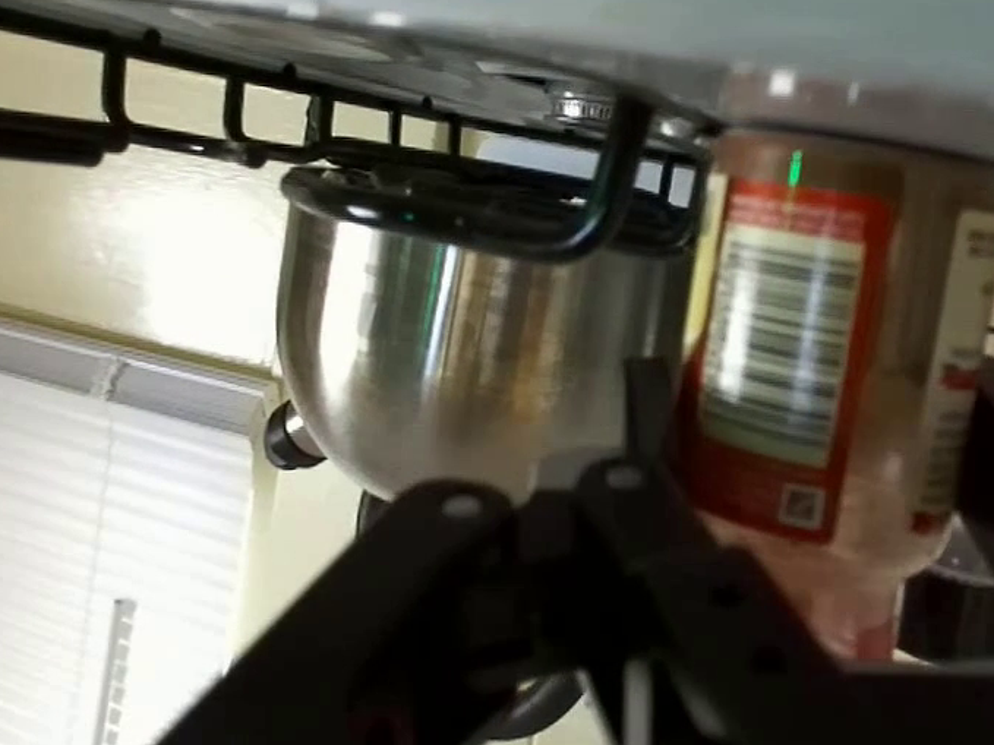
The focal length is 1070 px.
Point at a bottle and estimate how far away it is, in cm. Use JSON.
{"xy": [851, 261], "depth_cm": 14.1}
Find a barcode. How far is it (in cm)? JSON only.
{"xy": [785, 293], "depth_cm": 14.5}
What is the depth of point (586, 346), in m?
0.393
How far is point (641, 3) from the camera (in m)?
0.087
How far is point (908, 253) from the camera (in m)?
0.140
